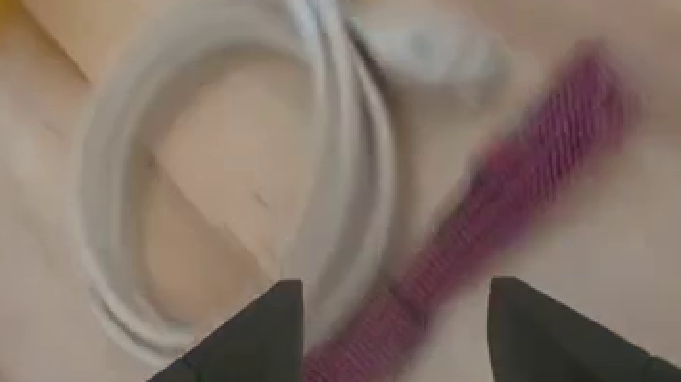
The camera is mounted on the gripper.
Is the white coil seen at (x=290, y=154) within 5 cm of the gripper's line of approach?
Yes
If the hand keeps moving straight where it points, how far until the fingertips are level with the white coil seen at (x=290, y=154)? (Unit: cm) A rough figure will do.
About 11 cm
